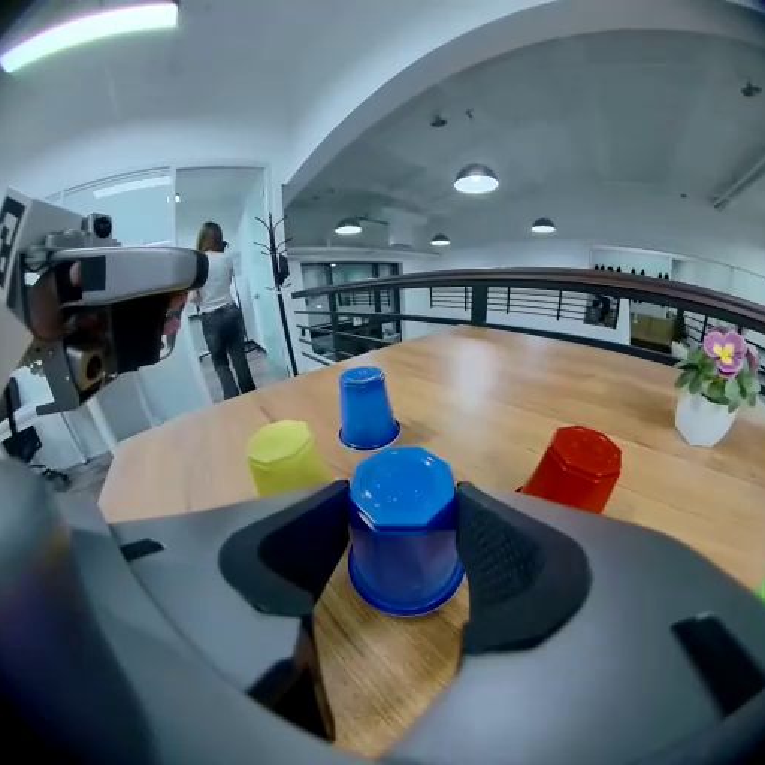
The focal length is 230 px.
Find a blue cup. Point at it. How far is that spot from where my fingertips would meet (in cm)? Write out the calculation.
Where the fingertips would meet: pixel (389, 482), depth ~ 10.7 cm
Blue cup: pixel (368, 426), depth ~ 23.6 cm
Forward = object depth - fingertip depth = 23.6 - 10.7 = 12.9 cm
Right of the fingertips ~ -3.0 cm
Down from the fingertips ~ 0.0 cm
Distance = sqrt(forward**2 + right**2 + down**2) = sqrt(12.9**2 + (-3.0)**2 + 0.0**2) = 13.2 cm
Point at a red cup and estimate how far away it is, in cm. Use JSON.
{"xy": [577, 471], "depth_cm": 10.3}
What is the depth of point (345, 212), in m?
4.707
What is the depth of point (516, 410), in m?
0.296
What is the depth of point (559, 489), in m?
0.111
